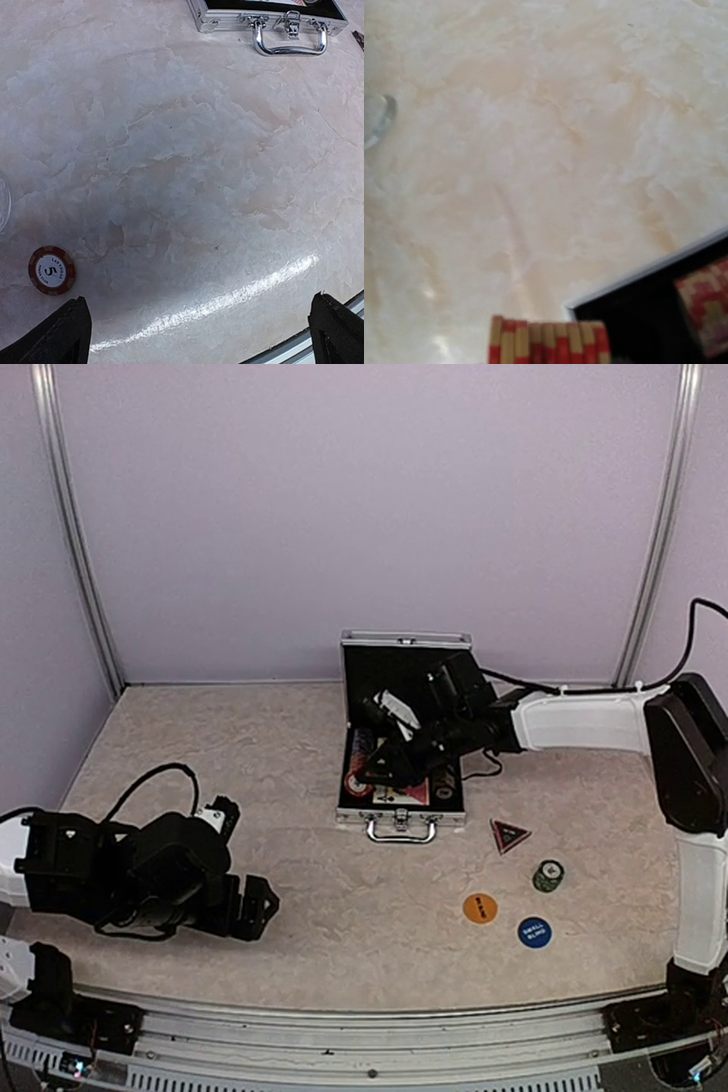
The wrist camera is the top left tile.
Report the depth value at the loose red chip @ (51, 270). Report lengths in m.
0.186 metres

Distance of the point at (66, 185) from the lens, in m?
0.203 metres

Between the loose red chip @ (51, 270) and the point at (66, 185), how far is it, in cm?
6.8 centimetres

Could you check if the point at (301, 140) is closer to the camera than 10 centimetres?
no

